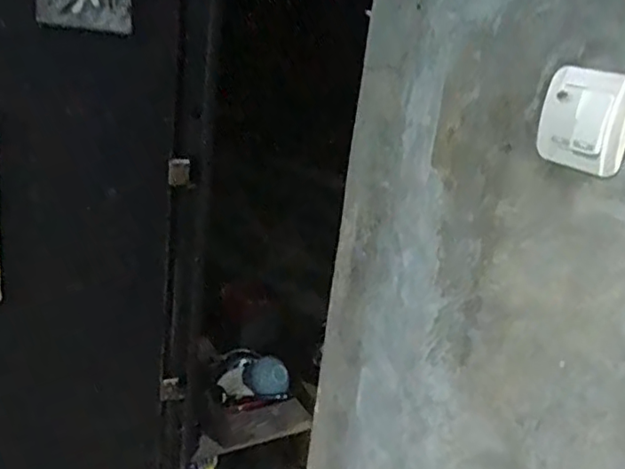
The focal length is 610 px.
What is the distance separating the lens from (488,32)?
1.965 feet

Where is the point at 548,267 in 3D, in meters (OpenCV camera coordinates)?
(0.214, 0.030, 0.540)

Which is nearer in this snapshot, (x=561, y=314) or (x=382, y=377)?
(x=561, y=314)

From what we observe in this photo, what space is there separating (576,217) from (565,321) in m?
0.094

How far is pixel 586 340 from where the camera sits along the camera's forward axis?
1.676 ft

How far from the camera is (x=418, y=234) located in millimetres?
703

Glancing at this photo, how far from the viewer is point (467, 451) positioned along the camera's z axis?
64.1 cm

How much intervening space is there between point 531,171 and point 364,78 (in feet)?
1.053

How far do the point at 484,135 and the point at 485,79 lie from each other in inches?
2.23

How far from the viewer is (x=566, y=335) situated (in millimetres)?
528

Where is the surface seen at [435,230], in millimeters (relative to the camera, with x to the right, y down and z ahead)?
(138, -4, 674)

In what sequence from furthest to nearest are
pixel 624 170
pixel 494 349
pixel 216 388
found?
pixel 216 388, pixel 494 349, pixel 624 170

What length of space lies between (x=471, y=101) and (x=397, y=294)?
0.822 feet

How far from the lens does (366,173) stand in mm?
784

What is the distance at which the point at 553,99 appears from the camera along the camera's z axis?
0.517 meters

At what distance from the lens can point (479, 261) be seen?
61.4 centimetres

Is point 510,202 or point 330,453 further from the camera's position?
point 330,453

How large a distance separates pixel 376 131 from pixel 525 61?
24.8 cm

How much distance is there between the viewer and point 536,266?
21.71 inches

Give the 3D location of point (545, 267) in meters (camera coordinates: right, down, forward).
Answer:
(0.212, 0.030, 0.542)

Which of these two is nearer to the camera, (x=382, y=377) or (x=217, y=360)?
(x=382, y=377)

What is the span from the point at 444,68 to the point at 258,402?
2.003 meters

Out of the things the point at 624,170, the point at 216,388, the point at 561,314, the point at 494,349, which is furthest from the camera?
the point at 216,388
